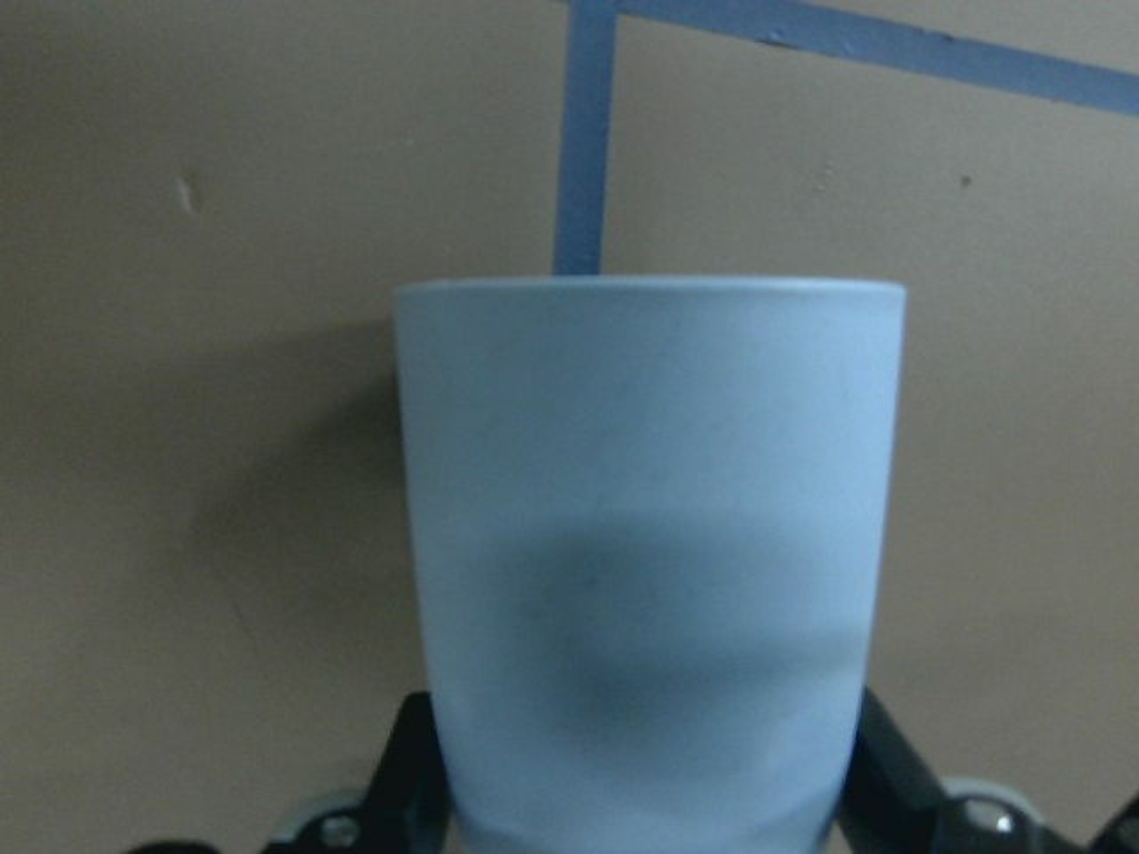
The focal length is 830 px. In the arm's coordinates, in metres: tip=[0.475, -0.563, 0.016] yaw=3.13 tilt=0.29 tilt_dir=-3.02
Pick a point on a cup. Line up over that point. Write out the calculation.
Cup: at (650, 454)
Going straight down, the gripper lands at: (601, 688)
Offset right in the picture: about -0.019 m (as if seen from straight overhead; perspective puts the point's pixel right of the landing spot)
Offset up in the picture: about 0.059 m
Picture right, in the arm's axes = (cos(yaw), sin(yaw)) = (cos(3.13), sin(3.13)) = (-1.000, 0.012)
Picture up, in the arm's axes = (-sin(yaw), cos(yaw)) = (-0.012, -1.000)
Move = offset right * picture right + offset up * picture up = -0.019 * (-1.000, 0.012) + 0.059 * (-0.012, -1.000) = (0.018, -0.059) m
New position = tip + move = (0.475, -0.563) + (0.018, -0.059) = (0.493, -0.622) m
Distance to move = sqrt(0.018^2 + (-0.059)^2) = 0.062 m
Lined up before moving (within 0.02 m)? 0.062 >= 0.02, so no
